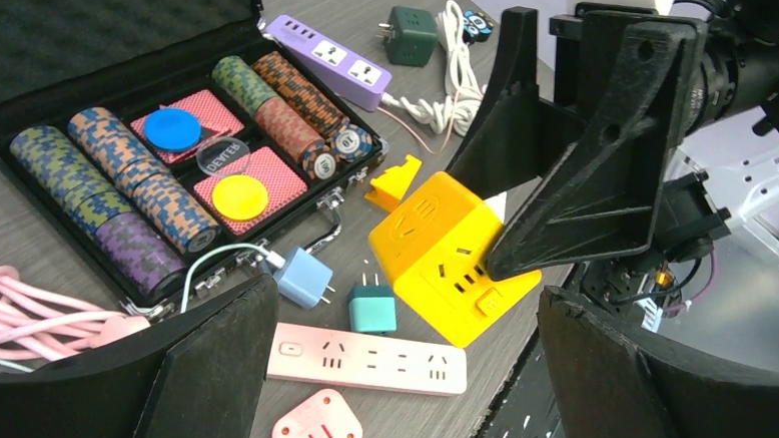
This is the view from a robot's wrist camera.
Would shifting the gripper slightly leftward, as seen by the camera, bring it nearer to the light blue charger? Yes
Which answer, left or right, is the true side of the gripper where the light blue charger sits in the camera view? Left
